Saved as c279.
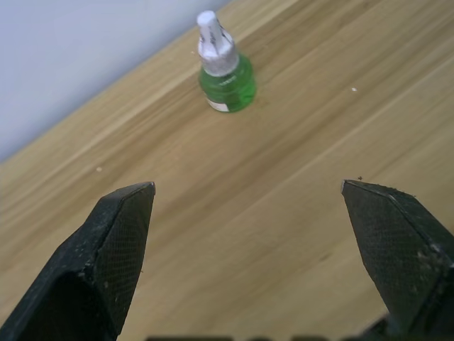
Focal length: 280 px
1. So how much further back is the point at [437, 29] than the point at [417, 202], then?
About 153 millimetres.
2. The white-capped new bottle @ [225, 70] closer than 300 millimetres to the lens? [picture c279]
yep
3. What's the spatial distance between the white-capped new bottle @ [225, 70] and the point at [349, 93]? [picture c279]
roughly 101 millimetres
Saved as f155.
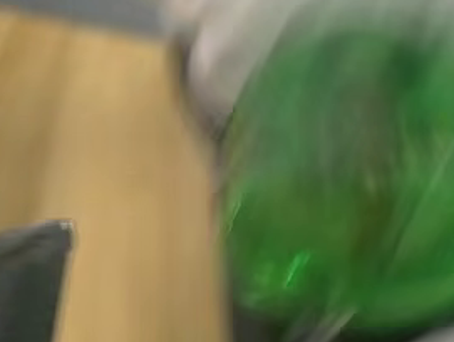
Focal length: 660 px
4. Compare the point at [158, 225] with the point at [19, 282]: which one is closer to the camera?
The point at [19, 282] is closest.
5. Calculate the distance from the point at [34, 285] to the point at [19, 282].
Roughly 4 millimetres.
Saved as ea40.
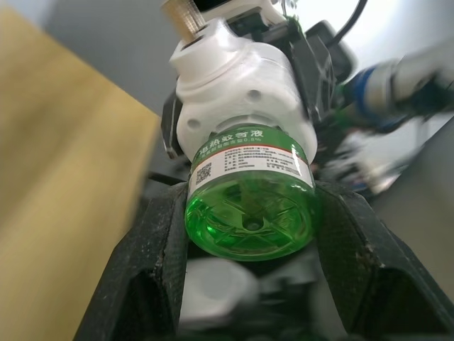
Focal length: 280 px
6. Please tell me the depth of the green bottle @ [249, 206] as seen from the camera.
About 83 millimetres from the camera.
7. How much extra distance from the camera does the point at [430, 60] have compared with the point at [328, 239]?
About 178 millimetres further away.
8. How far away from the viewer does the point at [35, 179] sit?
286 millimetres from the camera.
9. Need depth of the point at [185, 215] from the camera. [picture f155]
The depth is 370 millimetres.
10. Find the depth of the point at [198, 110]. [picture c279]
Maybe 262 millimetres.
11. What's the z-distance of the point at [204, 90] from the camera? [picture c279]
Estimated at 246 millimetres.
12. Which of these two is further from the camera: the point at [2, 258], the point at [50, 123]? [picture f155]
the point at [50, 123]
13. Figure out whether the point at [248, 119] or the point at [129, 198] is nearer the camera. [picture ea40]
The point at [248, 119] is nearer the lens.
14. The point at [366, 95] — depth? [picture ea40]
Approximately 300 millimetres.
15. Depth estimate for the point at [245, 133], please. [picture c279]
Looks like 238 millimetres.
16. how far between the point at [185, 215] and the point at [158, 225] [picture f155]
I'd say 18 millimetres.
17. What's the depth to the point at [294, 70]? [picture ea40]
123 millimetres, roughly.
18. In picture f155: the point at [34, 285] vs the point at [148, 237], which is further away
The point at [148, 237], it's more distant.
